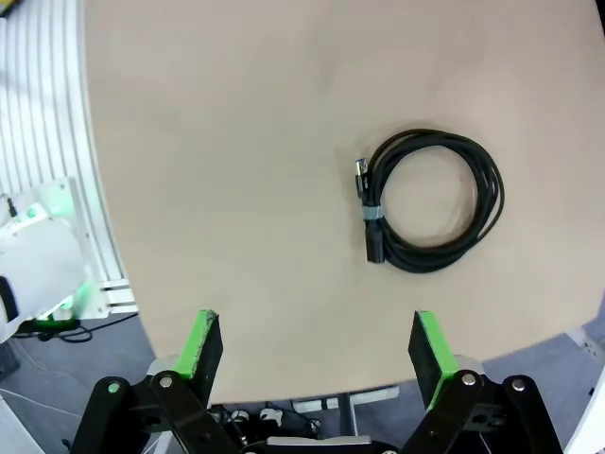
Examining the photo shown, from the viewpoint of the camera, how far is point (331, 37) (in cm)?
26.4

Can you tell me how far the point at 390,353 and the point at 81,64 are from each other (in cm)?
57.7

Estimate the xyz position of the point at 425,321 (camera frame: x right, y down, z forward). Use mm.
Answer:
(45, 33, 121)

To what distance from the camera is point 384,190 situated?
30.2 cm

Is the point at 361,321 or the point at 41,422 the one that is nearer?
the point at 361,321

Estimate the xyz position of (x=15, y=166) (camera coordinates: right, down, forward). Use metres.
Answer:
(-0.501, -0.117, 0.433)

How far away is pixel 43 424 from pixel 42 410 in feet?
0.613

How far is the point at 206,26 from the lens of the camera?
25.9 cm

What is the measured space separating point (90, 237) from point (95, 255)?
1.19 inches

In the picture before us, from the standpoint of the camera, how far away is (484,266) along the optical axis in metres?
0.324

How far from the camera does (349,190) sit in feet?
0.992

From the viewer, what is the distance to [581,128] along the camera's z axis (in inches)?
10.94

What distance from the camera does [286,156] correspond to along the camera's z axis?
0.964 feet

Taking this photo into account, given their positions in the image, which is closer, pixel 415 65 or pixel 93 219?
pixel 415 65

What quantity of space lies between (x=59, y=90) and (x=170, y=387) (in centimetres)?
53.6

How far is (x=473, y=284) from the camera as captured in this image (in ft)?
1.082

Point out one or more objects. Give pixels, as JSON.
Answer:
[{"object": "grey tie", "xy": [371, 216]}]

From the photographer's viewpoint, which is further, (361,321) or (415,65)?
(361,321)
